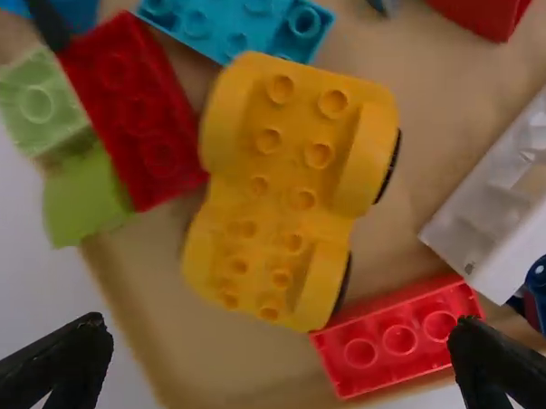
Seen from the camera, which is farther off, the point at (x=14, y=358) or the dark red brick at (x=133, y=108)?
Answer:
The dark red brick at (x=133, y=108)
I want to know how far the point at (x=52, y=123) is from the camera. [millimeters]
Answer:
134 mm
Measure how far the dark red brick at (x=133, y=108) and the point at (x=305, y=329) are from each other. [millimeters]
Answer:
103 mm
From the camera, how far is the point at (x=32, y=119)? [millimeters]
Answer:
134 mm
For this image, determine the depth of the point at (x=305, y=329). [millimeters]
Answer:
130 mm
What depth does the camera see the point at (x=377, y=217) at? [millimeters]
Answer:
142 mm
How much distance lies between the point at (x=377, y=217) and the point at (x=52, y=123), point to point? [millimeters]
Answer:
131 mm
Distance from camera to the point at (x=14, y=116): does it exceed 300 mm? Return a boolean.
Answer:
False
